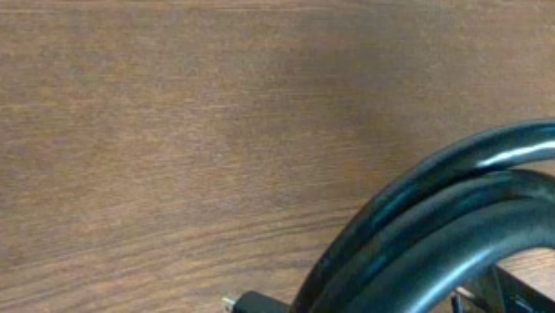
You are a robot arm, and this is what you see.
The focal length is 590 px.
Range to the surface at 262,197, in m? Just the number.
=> 0.345
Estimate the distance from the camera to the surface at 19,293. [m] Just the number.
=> 0.292
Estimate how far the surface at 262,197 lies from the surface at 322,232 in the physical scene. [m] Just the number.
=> 0.042
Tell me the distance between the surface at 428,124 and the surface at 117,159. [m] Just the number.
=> 0.204
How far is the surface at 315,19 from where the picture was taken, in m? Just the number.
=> 0.386
